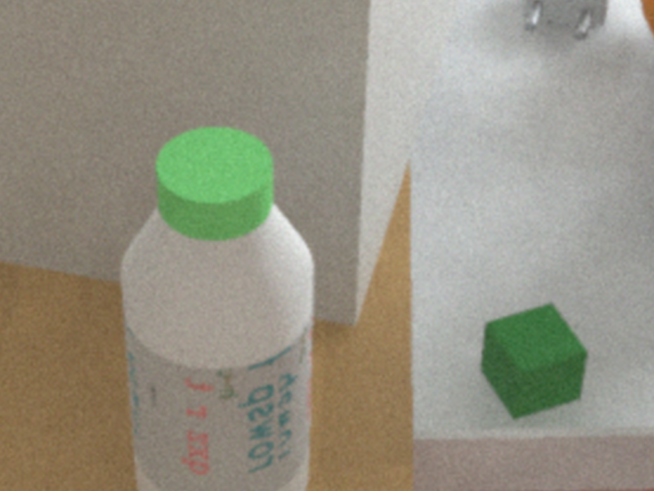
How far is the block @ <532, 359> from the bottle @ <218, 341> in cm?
12.1cm
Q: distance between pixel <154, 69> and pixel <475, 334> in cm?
13.8cm
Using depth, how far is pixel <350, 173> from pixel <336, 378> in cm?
6.9cm
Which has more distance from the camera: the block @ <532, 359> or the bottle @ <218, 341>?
The block
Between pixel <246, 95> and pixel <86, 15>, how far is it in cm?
5.2cm
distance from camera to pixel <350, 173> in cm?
57.5cm
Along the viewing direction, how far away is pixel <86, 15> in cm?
55.8cm
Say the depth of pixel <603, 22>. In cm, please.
73.3cm
